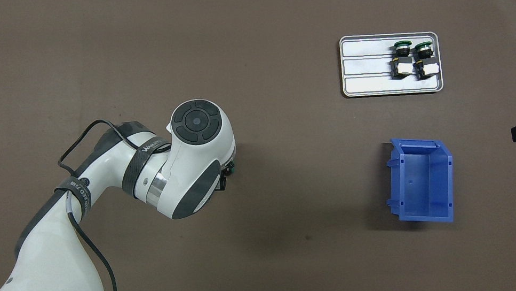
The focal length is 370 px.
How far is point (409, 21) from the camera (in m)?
0.883
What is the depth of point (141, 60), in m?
0.877
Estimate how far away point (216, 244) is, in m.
0.839
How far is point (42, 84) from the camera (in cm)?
86.2
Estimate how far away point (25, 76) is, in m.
0.874
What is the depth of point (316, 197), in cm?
84.7
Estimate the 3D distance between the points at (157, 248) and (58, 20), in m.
0.593
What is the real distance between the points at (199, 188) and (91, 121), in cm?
45.4
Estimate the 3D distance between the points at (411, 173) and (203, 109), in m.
0.564
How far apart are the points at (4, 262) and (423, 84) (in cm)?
104.6
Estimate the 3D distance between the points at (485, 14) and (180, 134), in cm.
83.7
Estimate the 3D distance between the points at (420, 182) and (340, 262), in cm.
26.1
